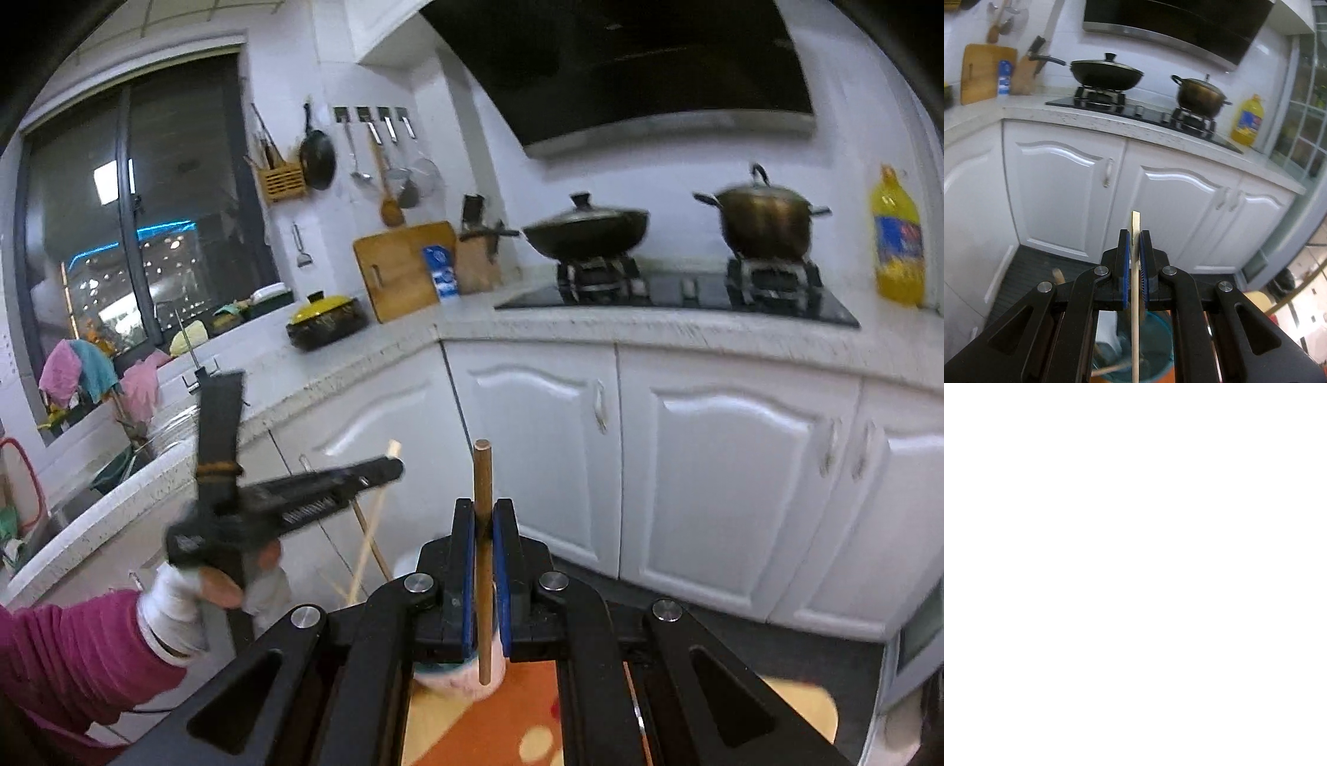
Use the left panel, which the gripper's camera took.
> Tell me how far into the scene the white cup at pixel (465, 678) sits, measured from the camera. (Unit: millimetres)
266 mm
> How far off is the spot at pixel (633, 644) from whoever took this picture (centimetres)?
6.3 cm
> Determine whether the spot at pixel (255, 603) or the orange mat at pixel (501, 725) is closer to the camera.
The spot at pixel (255, 603)
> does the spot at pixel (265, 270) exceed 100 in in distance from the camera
No
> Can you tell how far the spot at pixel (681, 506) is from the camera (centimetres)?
63.7 cm
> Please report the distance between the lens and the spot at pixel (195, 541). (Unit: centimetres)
14.5 cm
